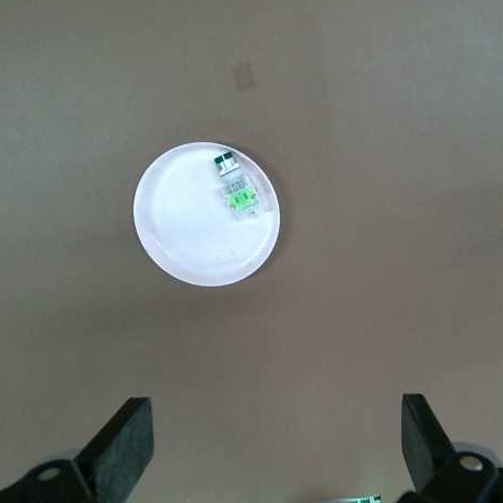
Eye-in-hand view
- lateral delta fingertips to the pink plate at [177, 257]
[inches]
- left: 6.4 inches
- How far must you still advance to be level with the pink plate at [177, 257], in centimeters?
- 40.4 centimeters
